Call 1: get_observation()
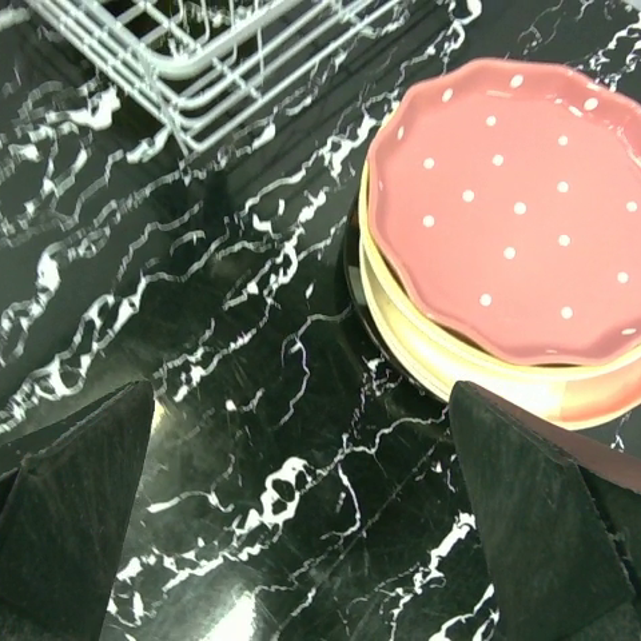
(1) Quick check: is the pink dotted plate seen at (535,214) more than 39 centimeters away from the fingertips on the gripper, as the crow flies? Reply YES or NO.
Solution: NO
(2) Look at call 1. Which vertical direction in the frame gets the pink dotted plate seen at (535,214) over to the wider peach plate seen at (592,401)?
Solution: down
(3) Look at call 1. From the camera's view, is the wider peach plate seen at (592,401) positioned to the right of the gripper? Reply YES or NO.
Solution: YES
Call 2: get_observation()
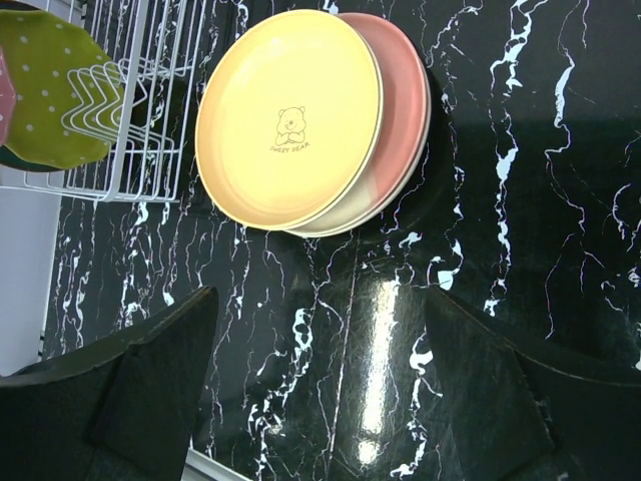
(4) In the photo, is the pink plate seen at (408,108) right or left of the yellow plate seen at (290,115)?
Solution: right
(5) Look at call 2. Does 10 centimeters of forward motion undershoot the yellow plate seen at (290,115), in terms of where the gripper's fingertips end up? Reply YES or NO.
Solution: YES
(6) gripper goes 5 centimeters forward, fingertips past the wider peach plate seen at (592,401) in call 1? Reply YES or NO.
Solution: NO
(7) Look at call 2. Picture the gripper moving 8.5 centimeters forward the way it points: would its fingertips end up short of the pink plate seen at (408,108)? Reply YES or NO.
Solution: YES
